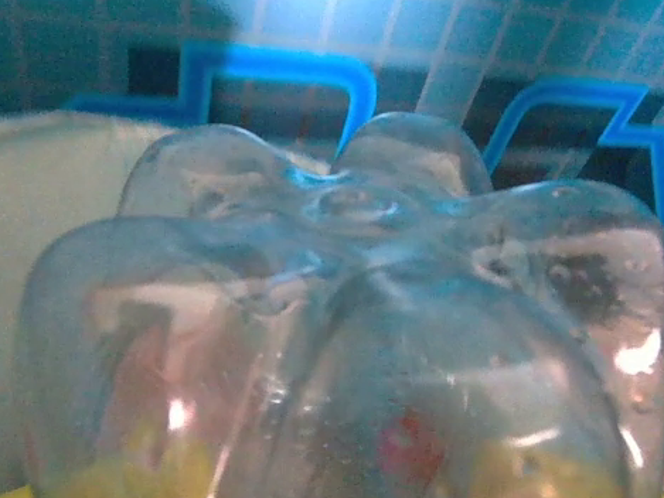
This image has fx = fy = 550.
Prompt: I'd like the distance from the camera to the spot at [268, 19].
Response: 28.8cm

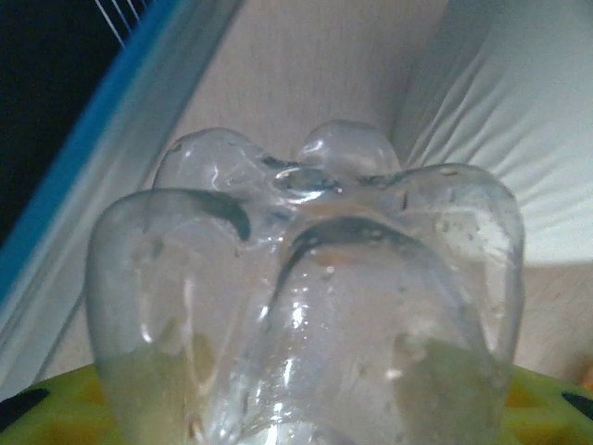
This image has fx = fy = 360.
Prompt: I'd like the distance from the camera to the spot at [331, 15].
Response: 41.5cm

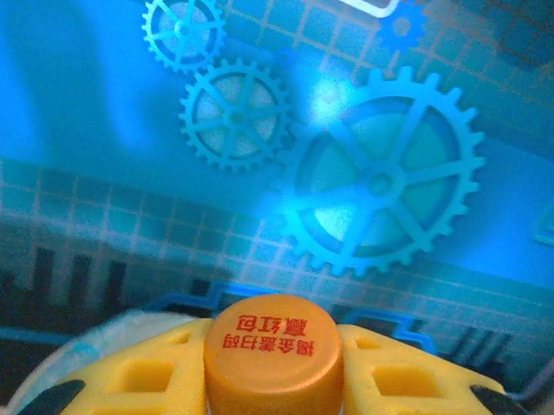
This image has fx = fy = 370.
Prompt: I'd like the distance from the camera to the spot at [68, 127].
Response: 37.9cm

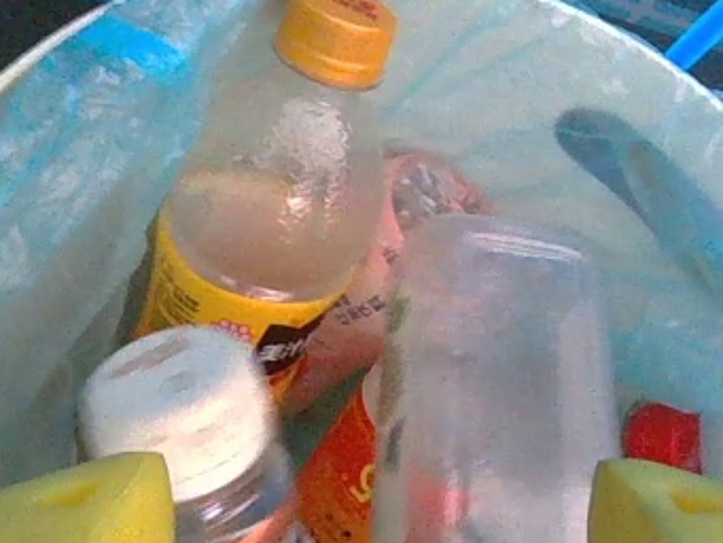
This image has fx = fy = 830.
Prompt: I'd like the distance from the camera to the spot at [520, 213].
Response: 30.4cm

